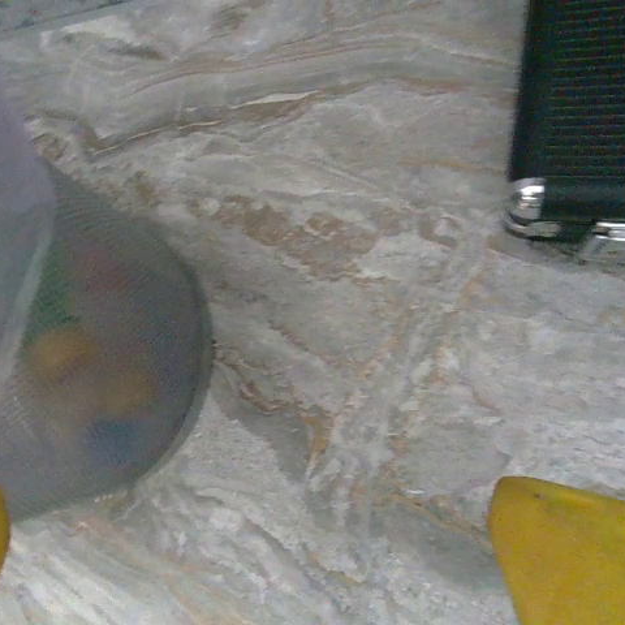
[INFO] fingertip centering move for the flat black case at 594,117 (cm; positive means right and down): 16.3, -5.4
[INFO] measured depth of the flat black case at 594,117 (cm): 23.4
